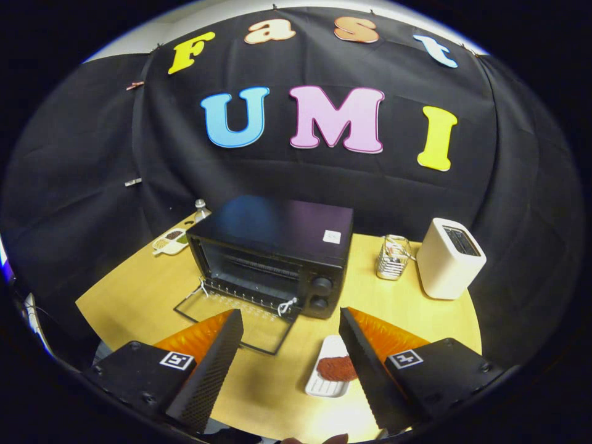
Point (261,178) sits 33.0in from the camera.
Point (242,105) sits 26.6in from the camera.
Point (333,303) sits 13.7in from the camera.
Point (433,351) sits 2.2in from the camera.
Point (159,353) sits 2.2in from the camera.
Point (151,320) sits 13.8in from the camera.
